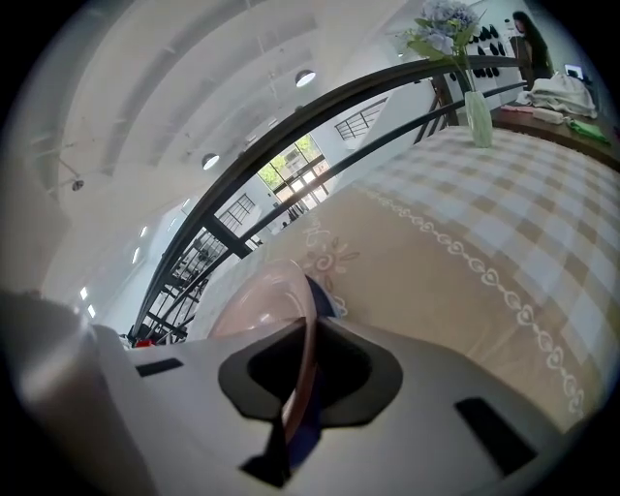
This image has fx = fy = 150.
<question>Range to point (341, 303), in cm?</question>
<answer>17.7</answer>
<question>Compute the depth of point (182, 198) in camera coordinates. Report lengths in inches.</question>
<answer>132.9</answer>
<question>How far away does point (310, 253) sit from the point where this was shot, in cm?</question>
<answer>29.2</answer>
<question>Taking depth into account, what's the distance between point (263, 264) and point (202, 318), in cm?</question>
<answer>31.1</answer>
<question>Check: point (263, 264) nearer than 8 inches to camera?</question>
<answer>no</answer>
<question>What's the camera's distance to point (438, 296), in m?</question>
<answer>0.114</answer>
